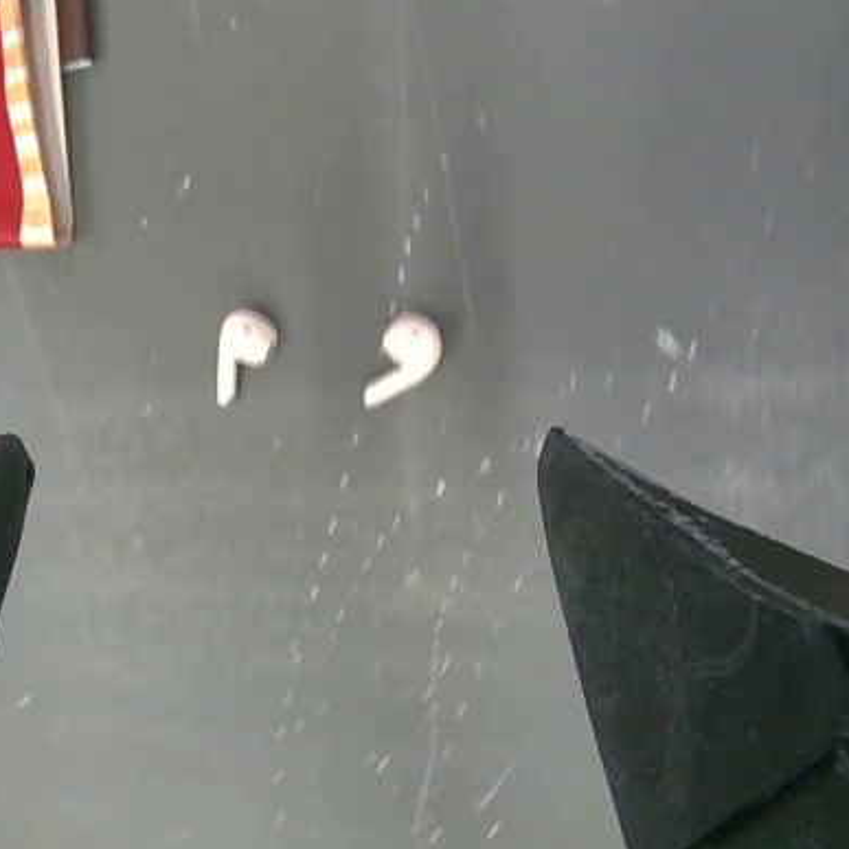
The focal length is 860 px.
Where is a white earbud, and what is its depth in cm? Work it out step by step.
Pixel: (415, 338)
Endpoints: (396, 396), (421, 316)
Span in the image = sqrt((421 - 396)^2 + (396 - 316)^2) = 84 px
Real span ≈ 2.7 cm
Depth = focal length * real span / span in the image = 860 * 2.7 / 84 = 27.6 cm
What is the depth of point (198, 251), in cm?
28.8
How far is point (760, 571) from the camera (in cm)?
8.8
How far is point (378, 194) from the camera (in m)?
0.272
